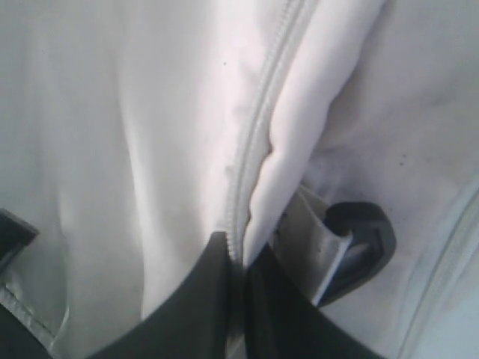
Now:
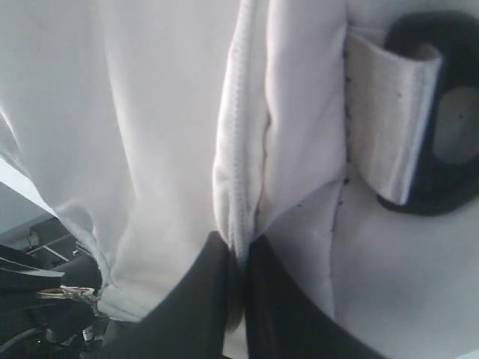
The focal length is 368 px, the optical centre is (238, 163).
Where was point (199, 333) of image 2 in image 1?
on the gripper
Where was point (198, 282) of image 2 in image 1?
on the gripper
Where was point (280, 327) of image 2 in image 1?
on the gripper
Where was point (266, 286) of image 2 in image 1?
on the gripper
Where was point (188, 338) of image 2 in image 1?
on the gripper
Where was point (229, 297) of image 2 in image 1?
on the gripper
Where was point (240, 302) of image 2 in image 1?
on the gripper
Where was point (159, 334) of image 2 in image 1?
on the gripper
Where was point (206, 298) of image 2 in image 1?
on the gripper
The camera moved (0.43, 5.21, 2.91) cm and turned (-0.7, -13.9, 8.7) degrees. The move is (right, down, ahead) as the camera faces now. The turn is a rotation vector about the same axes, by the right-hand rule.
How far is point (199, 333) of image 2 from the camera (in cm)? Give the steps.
In image 1: it moves with the camera, so can't triangulate
Depth ≈ 6.5 cm
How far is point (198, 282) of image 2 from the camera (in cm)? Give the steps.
In image 1: it moves with the camera, so can't triangulate
Depth ≈ 8.5 cm
